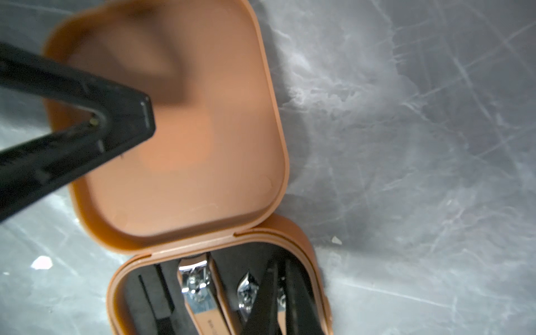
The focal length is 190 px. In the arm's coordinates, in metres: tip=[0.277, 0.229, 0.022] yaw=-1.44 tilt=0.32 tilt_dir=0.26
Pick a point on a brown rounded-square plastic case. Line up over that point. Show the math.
Brown rounded-square plastic case: pixel (278, 232)
Going straight down, the gripper lands at: (274, 254)
Offset right in the picture: about 0.002 m
Offset up in the picture: about 0.020 m
Picture right, in the arm's axes = (cos(yaw), sin(yaw)) = (cos(-1.44), sin(-1.44)) = (0.130, -0.991)
Picture up, in the arm's axes = (-sin(yaw), cos(yaw)) = (0.991, 0.130)
Move = offset right * picture right + offset up * picture up = 0.002 * (0.130, -0.991) + 0.020 * (0.991, 0.130) = (0.020, 0.001) m
New position = tip + move = (0.277, 0.229) + (0.020, 0.001) = (0.297, 0.230) m
Length of the move = sqrt(0.020^2 + 0.001^2) = 0.02002 m
Lined up already (within 0.02 m)? 0.02002 >= 0.02, so no
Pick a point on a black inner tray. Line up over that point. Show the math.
Black inner tray: pixel (151, 289)
Going straight down, the gripper lands at: (274, 254)
Offset right in the picture: about -0.066 m
Offset up in the picture: about -0.012 m
Picture right, in the arm's axes = (cos(yaw), sin(yaw)) = (cos(-1.44), sin(-1.44)) = (0.130, -0.991)
Picture up, in the arm's axes = (-sin(yaw), cos(yaw)) = (0.991, 0.130)
Move = offset right * picture right + offset up * picture up = -0.066 * (0.130, -0.991) + (-0.012) * (0.991, 0.130) = (-0.020, 0.064) m
New position = tip + move = (0.277, 0.229) + (-0.020, 0.064) = (0.257, 0.293) m
Length of the move = sqrt((-0.020)^2 + 0.064^2) = 0.067 m
Lined up already (within 0.02 m)? 0.067 >= 0.02, so no
